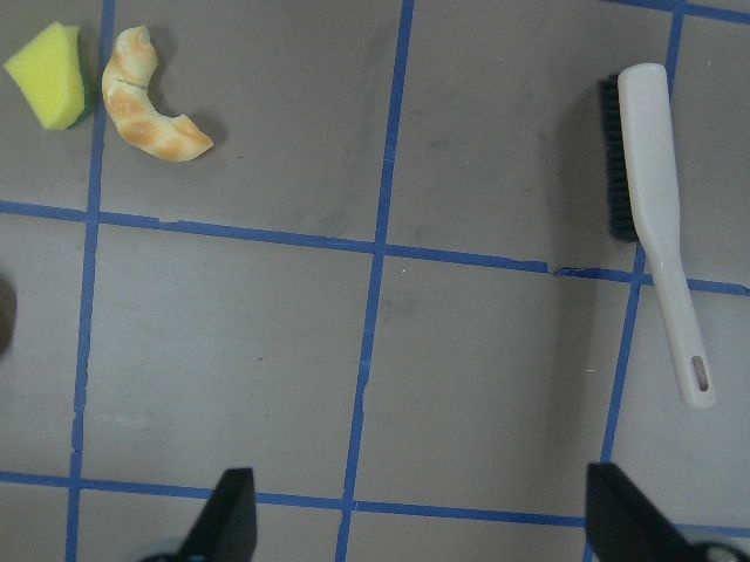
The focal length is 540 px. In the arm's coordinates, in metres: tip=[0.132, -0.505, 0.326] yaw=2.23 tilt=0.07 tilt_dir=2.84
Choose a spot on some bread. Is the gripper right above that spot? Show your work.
Bread: pixel (147, 107)
Where the gripper would land: (370, 327)
Offset right in the image ≈ -0.178 m
Offset up in the image ≈ 0.188 m
Image right, in the arm's axes = (cos(yaw), sin(yaw)) = (cos(2.23), sin(2.23)) = (-0.612, 0.790)
Image up, in the arm's axes = (-sin(yaw), cos(yaw)) = (-0.790, -0.612)
Move = offset right · image right + offset up · image up = -0.178 · (-0.612, 0.790) + 0.188 · (-0.790, -0.612) = (-0.040, -0.256) m
Goal = tip + move = (0.132, -0.505) + (-0.040, -0.256) = (0.092, -0.761) m
Distance to move = √((-0.040)² + (-0.256)²) = 0.259 m
Lined up (within 0.02 m)? 0.259 ≥ 0.02, so no
